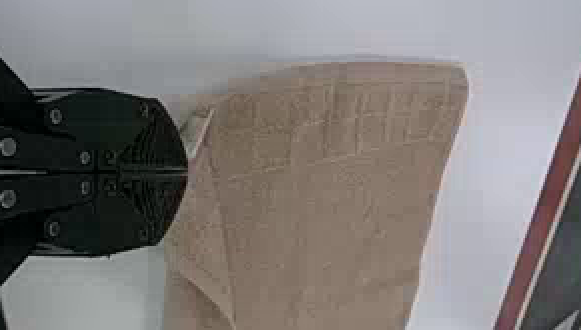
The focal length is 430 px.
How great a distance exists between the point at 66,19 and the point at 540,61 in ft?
1.439

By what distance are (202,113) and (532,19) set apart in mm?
342

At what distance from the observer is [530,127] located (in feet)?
1.581

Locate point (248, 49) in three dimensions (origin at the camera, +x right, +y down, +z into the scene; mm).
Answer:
(-24, -68, 258)

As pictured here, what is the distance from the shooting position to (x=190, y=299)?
0.998 ft

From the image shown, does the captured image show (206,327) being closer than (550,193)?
Yes

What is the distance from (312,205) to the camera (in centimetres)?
33.5

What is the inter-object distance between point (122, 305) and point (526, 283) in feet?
11.188

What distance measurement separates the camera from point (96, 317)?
0.275 meters

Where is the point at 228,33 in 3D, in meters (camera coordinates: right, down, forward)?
(-0.034, -0.074, 0.248)

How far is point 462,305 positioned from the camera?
561mm

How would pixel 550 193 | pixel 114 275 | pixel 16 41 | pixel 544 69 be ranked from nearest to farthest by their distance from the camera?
pixel 16 41 → pixel 114 275 → pixel 544 69 → pixel 550 193

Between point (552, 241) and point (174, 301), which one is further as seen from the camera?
point (552, 241)

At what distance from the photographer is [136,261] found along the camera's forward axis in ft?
0.903

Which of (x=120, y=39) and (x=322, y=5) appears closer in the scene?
(x=120, y=39)

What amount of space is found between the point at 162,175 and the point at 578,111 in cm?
292.3

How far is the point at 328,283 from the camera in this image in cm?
38.2

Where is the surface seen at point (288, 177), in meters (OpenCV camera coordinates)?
(-0.001, 0.009, 0.311)

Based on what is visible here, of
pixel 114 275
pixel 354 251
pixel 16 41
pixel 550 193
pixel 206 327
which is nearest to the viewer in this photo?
pixel 16 41

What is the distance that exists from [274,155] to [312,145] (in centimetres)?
3.1

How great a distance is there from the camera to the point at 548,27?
42.6 cm

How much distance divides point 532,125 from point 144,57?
0.439m

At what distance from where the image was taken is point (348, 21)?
288 millimetres
